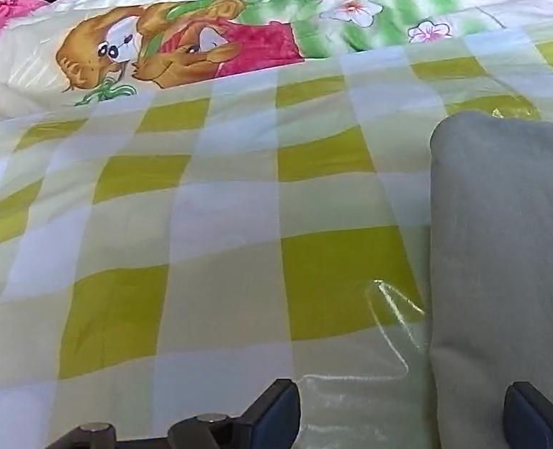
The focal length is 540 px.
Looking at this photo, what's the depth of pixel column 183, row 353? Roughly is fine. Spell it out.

Two hundred twelve millimetres

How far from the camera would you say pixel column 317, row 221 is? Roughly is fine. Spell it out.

Two hundred fifty-five millimetres

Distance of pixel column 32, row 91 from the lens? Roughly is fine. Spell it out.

Six hundred thirty-eight millimetres

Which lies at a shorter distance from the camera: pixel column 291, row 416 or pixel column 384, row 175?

Pixel column 291, row 416

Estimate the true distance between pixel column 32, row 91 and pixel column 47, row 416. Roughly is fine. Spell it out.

Five hundred fifty millimetres

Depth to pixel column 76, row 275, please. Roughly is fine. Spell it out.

Two hundred sixty-five millimetres

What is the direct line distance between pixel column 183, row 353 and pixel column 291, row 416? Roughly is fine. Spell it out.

Ninety-four millimetres

